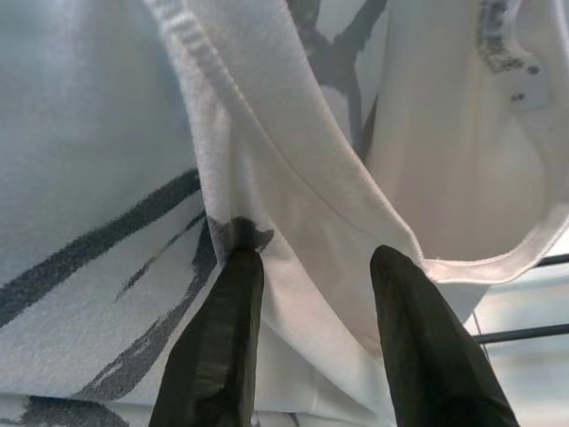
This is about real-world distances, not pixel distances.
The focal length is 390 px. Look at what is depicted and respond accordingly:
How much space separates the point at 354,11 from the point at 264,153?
8.6 centimetres

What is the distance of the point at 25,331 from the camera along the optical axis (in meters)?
0.076

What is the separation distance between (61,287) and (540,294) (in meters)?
0.718

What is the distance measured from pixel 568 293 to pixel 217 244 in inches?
27.74

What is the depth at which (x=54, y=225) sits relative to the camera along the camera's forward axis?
0.075m

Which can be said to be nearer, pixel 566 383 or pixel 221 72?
pixel 221 72

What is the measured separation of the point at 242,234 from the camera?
9.9cm

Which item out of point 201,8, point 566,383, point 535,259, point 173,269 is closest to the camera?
point 201,8

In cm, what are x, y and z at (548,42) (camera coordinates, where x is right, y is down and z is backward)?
(9.8, -6.3, -14.0)

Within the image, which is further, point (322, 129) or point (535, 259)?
point (535, 259)

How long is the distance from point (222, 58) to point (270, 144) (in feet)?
0.074

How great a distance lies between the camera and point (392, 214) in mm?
113

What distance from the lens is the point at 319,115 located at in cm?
8.4

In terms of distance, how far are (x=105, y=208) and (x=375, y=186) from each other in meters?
0.068

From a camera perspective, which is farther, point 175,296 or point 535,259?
point 535,259

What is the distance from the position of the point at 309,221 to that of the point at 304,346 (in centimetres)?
3.9

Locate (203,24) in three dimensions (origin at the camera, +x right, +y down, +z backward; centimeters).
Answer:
(-1.4, -3.4, -6.8)

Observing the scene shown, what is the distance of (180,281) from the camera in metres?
0.099

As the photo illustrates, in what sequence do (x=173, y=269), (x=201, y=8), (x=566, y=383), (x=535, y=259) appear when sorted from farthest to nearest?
(x=566, y=383)
(x=535, y=259)
(x=173, y=269)
(x=201, y=8)

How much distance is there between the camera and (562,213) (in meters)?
0.164

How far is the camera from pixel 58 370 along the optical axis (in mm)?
82

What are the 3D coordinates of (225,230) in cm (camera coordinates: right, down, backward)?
(-1.5, 0.4, -9.3)

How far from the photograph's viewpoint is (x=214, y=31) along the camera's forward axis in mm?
69
